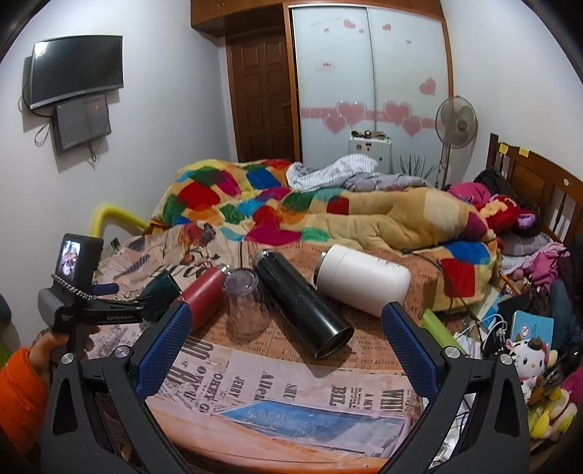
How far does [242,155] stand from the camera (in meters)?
2.84

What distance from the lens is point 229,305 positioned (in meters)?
0.30

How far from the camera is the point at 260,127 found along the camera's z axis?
2.57 m

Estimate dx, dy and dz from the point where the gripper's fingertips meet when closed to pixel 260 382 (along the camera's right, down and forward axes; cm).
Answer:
(-3.3, 15.1, 12.6)

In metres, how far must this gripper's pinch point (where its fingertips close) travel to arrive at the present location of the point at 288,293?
0.18

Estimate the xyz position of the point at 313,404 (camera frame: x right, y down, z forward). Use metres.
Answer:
(0.036, 0.202, 0.223)

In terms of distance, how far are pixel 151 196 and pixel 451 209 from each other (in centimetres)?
186.9

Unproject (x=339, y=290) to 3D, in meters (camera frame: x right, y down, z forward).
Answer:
(0.079, 0.071, 0.316)

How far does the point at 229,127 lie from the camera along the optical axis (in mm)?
2637

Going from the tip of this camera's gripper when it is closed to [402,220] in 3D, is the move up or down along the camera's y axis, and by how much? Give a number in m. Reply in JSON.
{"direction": "up", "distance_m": 0.098}

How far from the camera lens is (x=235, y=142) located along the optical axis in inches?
108.01

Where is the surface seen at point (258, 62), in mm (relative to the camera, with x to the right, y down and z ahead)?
(-323, -2174, 2095)

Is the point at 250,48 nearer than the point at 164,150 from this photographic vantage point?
No

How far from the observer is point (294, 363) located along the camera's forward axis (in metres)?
0.28

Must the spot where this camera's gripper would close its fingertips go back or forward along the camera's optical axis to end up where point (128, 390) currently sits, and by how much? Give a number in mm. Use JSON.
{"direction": "back", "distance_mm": 82}

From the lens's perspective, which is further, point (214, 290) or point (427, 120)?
point (427, 120)

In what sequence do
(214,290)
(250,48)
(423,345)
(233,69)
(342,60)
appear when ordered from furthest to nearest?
(233,69), (250,48), (342,60), (214,290), (423,345)

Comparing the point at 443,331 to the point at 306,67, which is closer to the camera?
the point at 443,331

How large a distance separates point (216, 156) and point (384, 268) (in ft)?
8.66

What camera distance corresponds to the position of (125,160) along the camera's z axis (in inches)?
47.96

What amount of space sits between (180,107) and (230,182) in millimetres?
1455

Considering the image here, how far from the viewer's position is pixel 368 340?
28.9cm

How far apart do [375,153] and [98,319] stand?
6.175ft

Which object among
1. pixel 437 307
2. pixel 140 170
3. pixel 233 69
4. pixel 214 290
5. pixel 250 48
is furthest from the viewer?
pixel 233 69

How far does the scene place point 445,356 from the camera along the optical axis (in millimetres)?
61

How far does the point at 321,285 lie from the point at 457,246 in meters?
0.50

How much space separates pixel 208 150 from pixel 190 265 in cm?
213.9
